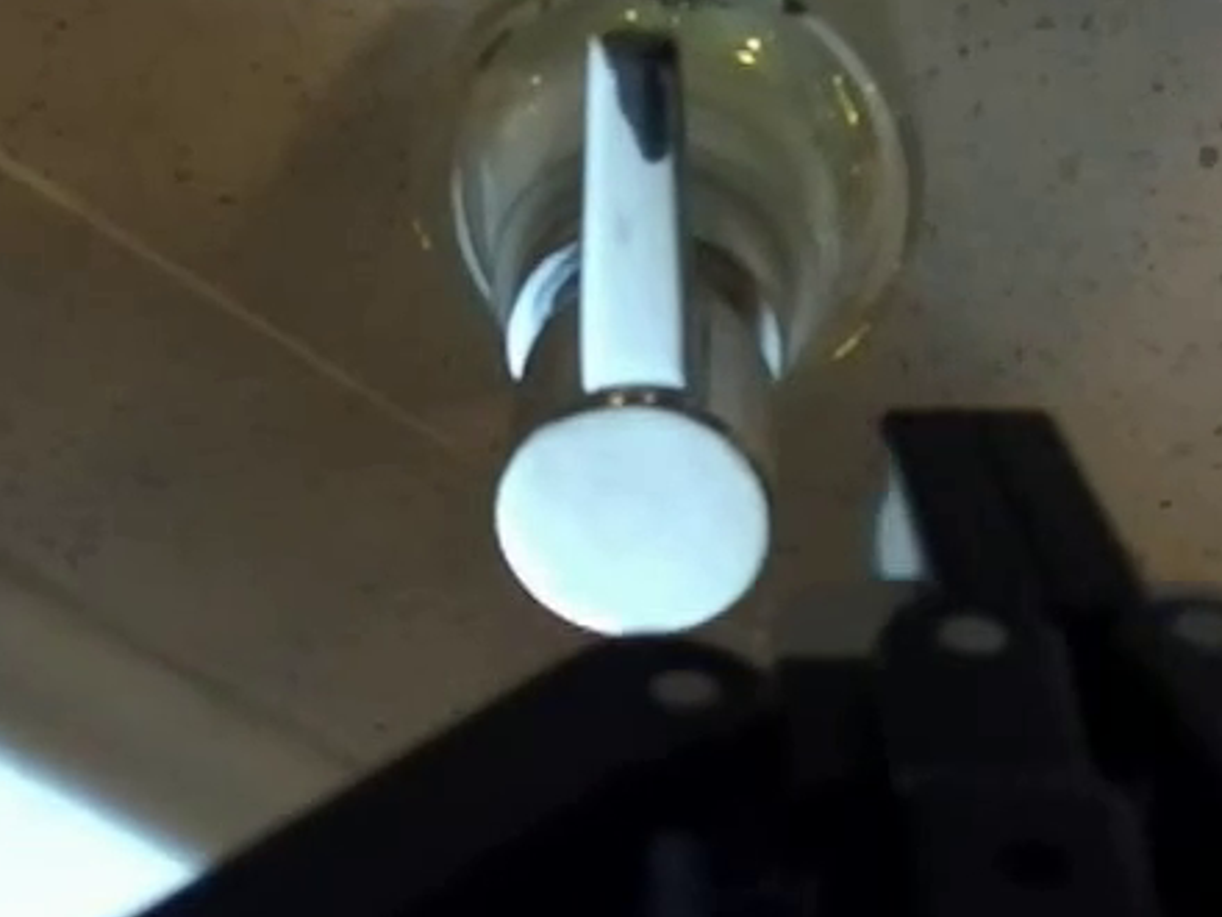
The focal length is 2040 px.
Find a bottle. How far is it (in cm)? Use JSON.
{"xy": [670, 95], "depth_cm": 23.0}
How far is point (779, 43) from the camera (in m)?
0.26
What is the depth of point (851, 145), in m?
0.26
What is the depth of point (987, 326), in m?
0.40
